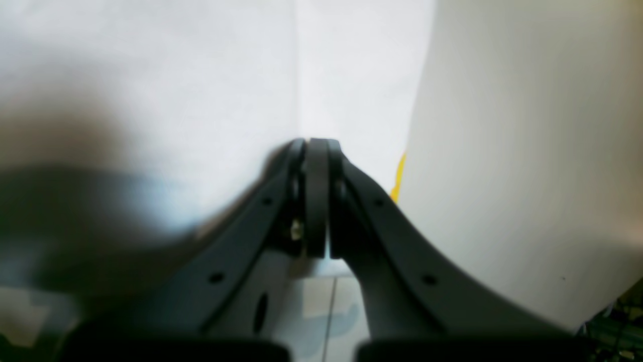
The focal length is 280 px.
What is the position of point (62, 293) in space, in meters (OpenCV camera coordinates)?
(-0.084, 0.037, 0.088)

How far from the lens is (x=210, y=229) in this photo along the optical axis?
0.110 meters

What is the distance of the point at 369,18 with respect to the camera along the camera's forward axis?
0.439 ft

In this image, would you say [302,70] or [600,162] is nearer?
[302,70]

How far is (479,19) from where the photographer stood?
6.87 inches

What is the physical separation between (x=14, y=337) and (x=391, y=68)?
0.182 meters

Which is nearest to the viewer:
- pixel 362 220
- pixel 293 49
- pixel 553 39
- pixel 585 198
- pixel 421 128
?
pixel 362 220

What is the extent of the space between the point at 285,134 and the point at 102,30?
0.068 metres

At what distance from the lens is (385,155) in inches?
5.98

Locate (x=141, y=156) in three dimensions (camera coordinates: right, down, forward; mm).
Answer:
(-62, -9, 94)

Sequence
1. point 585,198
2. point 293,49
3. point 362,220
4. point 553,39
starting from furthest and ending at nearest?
point 585,198 > point 553,39 > point 293,49 > point 362,220

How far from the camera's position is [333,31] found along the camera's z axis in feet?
0.409

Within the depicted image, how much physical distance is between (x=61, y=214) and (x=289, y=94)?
89mm

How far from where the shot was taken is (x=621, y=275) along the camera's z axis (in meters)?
0.520

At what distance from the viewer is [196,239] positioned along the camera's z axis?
10.7 cm

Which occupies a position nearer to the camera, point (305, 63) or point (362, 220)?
point (362, 220)

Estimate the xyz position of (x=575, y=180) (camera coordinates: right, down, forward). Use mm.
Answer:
(293, -1, 314)

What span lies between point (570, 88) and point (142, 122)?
0.358 metres

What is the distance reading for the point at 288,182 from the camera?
0.093m

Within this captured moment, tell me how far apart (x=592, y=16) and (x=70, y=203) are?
42.6 centimetres

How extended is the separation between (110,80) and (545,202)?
354mm

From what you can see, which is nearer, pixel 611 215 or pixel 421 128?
pixel 421 128

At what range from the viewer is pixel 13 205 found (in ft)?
0.260
